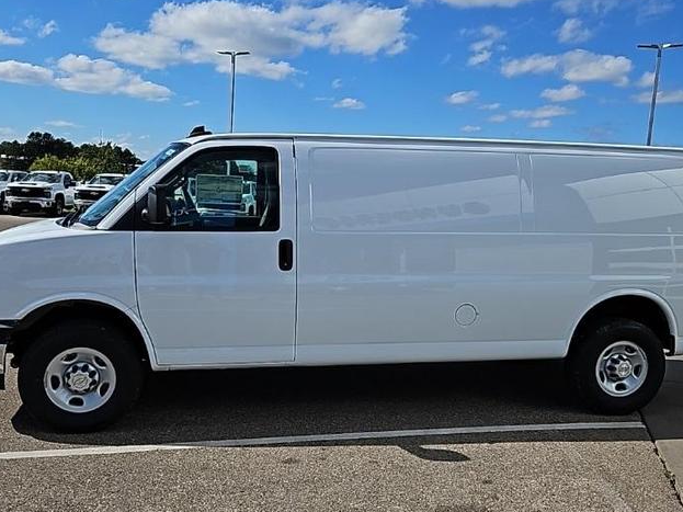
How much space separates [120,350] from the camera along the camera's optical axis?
497 centimetres

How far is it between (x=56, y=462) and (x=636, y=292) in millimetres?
4284

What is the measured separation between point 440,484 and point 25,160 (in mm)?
80745

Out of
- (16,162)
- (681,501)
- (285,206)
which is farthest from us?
(16,162)

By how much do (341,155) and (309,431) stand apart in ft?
6.44

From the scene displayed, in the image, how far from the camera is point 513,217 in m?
5.47

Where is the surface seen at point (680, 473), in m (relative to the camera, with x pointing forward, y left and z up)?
(4.68, -2.14, -1.37)

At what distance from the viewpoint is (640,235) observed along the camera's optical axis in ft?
18.6

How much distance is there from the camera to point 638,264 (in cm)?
568

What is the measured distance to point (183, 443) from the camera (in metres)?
4.94

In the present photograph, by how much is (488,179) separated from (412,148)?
604 millimetres

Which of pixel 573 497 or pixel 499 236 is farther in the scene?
pixel 499 236

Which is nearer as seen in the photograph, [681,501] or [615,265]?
[681,501]

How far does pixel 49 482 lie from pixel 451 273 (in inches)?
116

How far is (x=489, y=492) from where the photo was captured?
428 centimetres

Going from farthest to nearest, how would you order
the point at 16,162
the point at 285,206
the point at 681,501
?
the point at 16,162 > the point at 285,206 > the point at 681,501

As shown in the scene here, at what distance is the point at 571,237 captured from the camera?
219 inches

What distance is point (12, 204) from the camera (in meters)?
30.7

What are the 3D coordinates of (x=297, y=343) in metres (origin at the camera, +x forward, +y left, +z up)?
(5.21, 0.31, -0.62)

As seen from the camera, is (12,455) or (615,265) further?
(615,265)

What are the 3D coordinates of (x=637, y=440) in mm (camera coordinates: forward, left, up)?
(5303, -2121, -1320)

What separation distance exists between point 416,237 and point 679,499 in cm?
233

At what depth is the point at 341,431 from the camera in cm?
527
